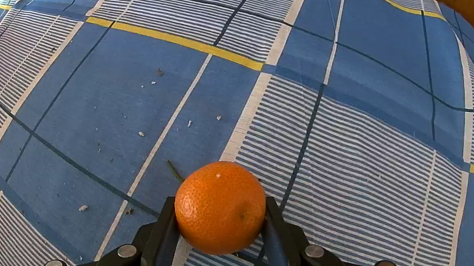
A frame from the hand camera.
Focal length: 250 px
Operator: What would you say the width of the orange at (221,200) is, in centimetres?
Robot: To fit around the orange at (221,200), the fingers should spread 3.8 cm.
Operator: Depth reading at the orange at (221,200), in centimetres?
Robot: The range from the camera to the orange at (221,200) is 9.6 cm.
